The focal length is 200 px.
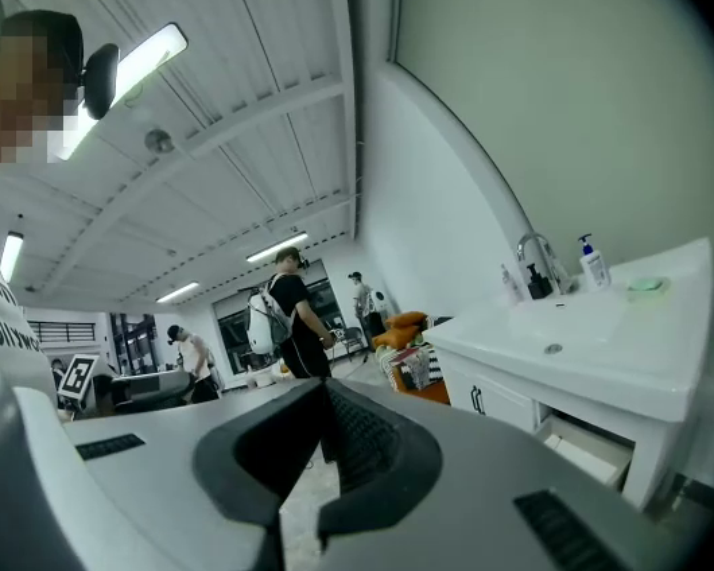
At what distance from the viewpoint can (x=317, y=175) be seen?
254.4 cm

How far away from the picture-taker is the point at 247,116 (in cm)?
120.8

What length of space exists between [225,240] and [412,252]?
3.023m

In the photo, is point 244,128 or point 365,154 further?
point 365,154

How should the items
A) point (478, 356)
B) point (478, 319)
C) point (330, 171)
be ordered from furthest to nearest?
point (330, 171), point (478, 319), point (478, 356)

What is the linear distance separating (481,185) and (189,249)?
12.837ft

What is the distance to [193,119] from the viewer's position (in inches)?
41.16

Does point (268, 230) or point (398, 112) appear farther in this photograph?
point (268, 230)

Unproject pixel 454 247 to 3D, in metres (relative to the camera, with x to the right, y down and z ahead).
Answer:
(0.674, -0.257, 1.344)

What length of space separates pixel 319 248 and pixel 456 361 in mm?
4079

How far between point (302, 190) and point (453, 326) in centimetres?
269.4

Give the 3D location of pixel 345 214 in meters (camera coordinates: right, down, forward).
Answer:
(-0.211, -1.418, 3.941)

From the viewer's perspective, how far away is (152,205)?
156.6 cm

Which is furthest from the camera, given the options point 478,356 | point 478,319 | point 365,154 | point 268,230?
point 268,230

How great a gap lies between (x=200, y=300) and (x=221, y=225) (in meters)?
2.469

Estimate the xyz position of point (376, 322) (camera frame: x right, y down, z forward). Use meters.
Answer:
(0.354, 0.663, 3.633)

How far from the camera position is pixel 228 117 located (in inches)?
47.34

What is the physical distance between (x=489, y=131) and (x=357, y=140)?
1659mm

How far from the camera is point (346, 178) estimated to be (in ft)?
9.413

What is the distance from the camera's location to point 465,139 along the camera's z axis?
3.088 ft

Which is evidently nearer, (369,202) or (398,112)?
(398,112)

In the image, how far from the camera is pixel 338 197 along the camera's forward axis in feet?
10.409

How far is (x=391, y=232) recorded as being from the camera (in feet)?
8.235
